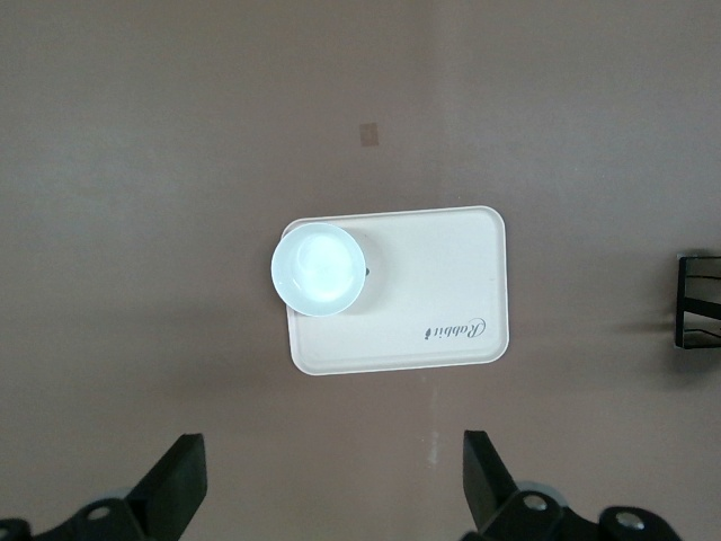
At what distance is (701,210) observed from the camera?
0.601 metres

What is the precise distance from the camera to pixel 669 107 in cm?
58.5

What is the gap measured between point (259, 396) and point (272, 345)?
0.078 metres

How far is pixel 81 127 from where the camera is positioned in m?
0.584

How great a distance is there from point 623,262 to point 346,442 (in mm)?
472

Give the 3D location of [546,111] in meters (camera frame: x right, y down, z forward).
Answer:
(0.247, -0.222, 0.585)

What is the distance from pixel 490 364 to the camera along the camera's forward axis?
62.5 centimetres

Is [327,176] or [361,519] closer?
[327,176]

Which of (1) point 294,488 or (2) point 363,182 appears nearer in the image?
(2) point 363,182

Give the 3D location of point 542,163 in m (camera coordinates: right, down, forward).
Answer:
(0.244, -0.152, 0.594)

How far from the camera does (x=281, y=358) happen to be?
2.041 feet

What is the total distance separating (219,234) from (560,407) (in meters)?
0.547

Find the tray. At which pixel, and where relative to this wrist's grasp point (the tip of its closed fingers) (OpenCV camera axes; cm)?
[451, 283], offset (13.2, -5.1, 44.6)

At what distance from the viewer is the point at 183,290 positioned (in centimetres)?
61.0

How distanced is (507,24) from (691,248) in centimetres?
40.1

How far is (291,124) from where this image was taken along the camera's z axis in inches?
23.05

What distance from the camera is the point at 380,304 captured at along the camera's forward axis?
0.614 metres
